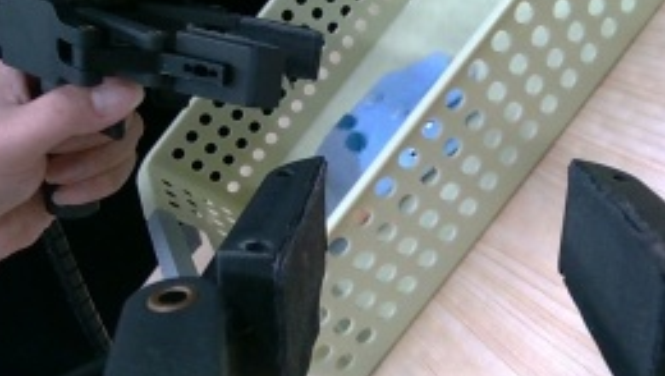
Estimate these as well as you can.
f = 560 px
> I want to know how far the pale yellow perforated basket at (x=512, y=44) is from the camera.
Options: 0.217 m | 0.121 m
0.217 m
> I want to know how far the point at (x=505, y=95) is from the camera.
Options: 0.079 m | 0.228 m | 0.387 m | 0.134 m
0.228 m
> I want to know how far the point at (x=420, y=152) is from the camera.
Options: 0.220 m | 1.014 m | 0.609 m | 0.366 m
0.220 m
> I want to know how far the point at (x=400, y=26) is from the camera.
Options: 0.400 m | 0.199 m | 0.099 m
0.400 m
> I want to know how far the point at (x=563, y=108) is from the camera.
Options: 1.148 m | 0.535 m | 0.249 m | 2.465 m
0.249 m
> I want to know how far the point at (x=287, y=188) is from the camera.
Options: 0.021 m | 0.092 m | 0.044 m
0.092 m
